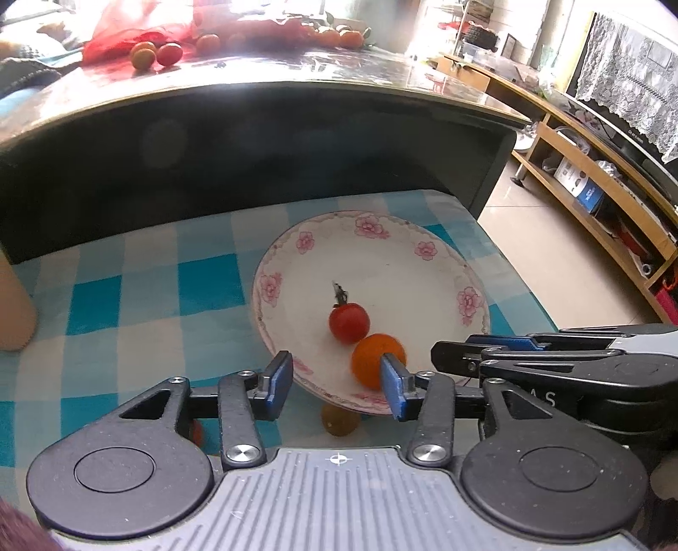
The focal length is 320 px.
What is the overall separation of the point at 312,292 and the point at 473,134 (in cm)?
26.9

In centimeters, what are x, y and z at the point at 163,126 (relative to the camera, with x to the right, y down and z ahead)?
(-13.9, -12.8, 20.2)

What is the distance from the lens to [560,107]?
41.13 inches

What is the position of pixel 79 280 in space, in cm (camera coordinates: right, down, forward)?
(-24.7, -0.6, 22.8)

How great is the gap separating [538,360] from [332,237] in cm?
20.8

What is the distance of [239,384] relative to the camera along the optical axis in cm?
9.7

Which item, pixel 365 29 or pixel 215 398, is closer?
pixel 215 398

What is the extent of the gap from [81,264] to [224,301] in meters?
0.17

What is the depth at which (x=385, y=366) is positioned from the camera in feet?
0.42

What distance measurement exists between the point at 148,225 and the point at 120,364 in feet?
0.48

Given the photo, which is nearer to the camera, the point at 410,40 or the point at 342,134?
the point at 342,134

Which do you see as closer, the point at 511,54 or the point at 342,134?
the point at 342,134

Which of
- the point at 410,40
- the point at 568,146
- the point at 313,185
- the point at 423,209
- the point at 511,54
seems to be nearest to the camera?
the point at 313,185

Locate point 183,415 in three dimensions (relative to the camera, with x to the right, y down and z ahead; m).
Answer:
(-0.045, 0.037, 0.078)

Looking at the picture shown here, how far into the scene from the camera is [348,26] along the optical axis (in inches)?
20.34

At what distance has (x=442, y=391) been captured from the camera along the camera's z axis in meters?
0.09

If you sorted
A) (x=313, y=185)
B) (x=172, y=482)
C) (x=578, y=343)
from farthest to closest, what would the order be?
(x=313, y=185) → (x=578, y=343) → (x=172, y=482)

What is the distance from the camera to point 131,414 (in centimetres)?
7.1

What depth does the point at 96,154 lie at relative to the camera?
0.19 metres

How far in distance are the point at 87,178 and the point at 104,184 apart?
1.8 cm

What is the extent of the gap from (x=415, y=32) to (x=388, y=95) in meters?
2.54

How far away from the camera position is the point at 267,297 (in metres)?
0.23

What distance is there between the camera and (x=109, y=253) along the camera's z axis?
25.2 cm
